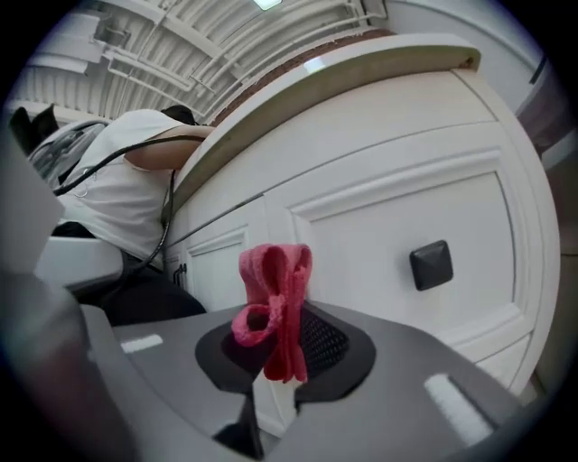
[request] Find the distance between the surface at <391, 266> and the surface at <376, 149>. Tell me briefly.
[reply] 4.0 inches or so.
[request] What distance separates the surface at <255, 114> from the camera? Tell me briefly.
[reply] 5.5 inches or so.
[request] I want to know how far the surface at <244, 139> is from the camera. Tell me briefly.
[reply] 6.9 inches from the camera.
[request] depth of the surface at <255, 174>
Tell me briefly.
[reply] The surface at <255, 174> sits about 6.8 inches away.
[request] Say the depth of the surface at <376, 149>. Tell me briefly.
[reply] 3.9 inches from the camera.
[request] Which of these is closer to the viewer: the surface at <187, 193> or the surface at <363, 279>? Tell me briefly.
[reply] Going with the surface at <363, 279>.
